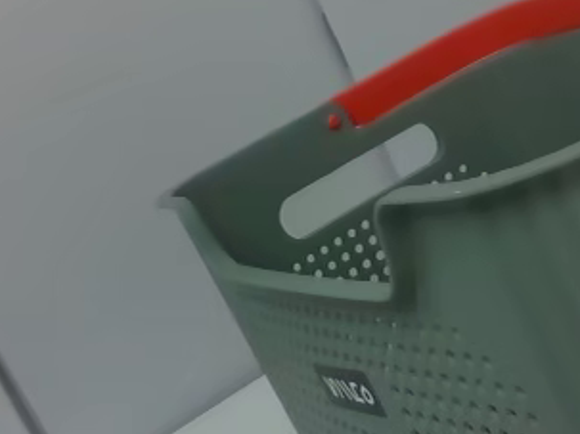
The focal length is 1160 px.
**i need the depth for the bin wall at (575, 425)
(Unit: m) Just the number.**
0.355

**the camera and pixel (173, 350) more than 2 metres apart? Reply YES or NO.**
NO

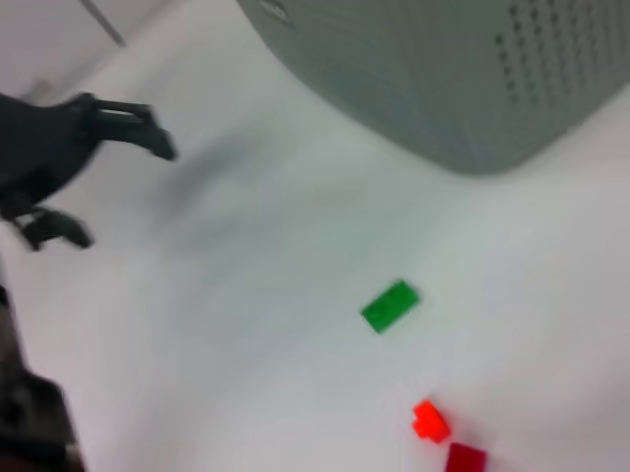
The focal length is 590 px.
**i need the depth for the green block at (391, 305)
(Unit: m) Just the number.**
0.355

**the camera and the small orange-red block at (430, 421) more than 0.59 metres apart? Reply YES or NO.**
NO

